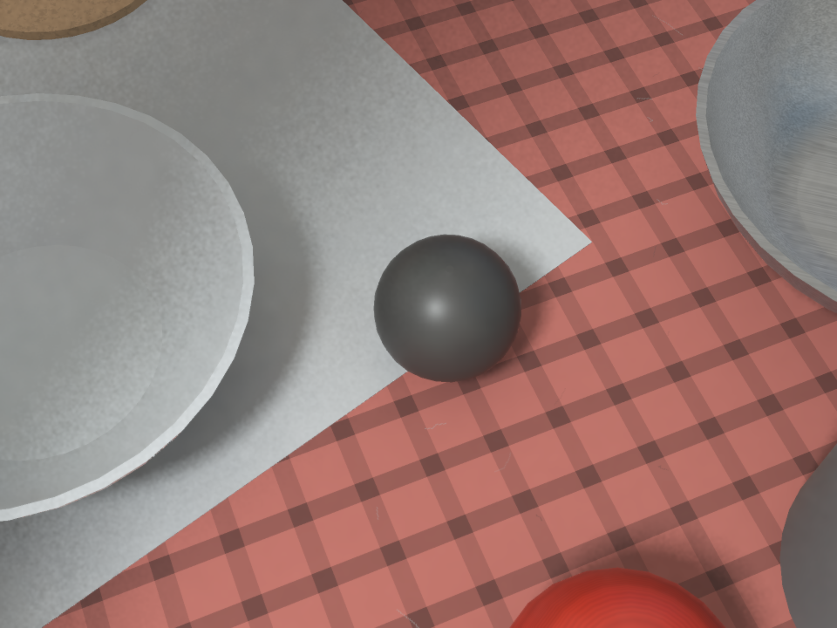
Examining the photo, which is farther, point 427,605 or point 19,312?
point 19,312

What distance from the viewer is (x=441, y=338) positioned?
314mm

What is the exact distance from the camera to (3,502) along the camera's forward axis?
30.1cm

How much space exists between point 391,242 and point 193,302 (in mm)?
67

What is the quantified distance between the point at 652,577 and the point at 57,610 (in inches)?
6.24

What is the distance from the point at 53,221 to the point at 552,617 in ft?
0.662

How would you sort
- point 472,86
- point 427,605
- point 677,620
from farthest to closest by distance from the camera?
point 472,86, point 427,605, point 677,620

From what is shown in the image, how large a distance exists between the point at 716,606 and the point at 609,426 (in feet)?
0.192

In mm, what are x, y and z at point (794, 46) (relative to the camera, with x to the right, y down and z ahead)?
(125, -89, 383)

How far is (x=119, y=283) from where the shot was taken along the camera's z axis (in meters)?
0.357

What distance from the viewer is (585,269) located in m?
0.367

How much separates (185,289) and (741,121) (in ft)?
0.609

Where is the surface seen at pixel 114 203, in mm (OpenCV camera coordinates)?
(-95, -34, 359)

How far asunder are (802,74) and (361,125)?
0.150 metres

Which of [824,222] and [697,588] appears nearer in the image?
[697,588]

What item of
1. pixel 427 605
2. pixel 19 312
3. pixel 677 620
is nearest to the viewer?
pixel 677 620

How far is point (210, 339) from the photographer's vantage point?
0.329 m

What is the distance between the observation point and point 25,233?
362 mm

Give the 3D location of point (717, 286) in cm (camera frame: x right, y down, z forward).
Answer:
(9.5, -0.9, 36.4)

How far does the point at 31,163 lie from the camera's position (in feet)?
1.173

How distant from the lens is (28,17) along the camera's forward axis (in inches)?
16.25

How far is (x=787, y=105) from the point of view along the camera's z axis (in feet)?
1.269

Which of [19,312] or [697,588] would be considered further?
[19,312]
